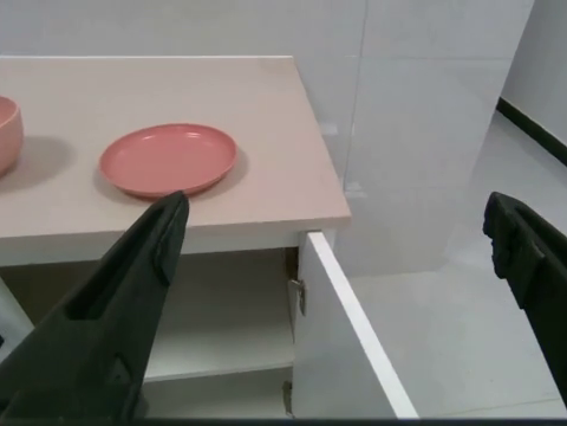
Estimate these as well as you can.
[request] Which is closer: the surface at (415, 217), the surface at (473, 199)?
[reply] the surface at (415, 217)
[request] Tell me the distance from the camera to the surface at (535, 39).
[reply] around 1.75 meters
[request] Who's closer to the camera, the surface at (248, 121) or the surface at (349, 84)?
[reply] the surface at (248, 121)
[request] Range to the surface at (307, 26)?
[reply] around 0.85 meters
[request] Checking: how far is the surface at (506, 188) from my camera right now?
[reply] around 1.58 meters
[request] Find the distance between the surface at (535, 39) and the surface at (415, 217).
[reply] around 1.24 meters
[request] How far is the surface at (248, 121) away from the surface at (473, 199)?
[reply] around 1.26 meters
